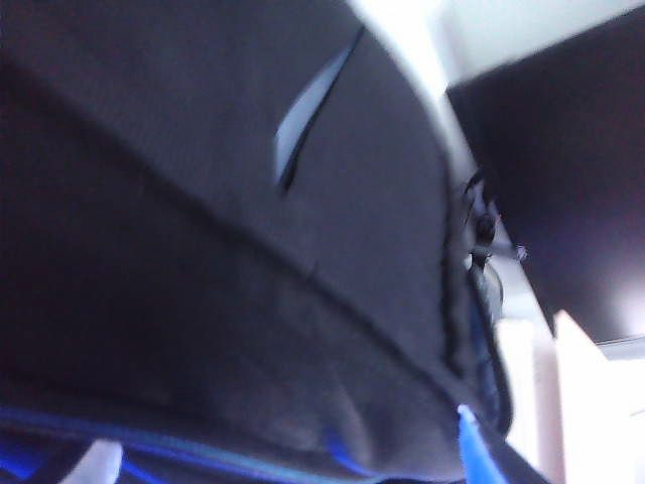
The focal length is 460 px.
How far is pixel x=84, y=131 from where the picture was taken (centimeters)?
10 centimetres
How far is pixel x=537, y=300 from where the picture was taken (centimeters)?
72 centimetres
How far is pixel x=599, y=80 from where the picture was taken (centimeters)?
46 centimetres
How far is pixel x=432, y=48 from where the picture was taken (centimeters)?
56 centimetres
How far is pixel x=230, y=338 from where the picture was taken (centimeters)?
11 centimetres
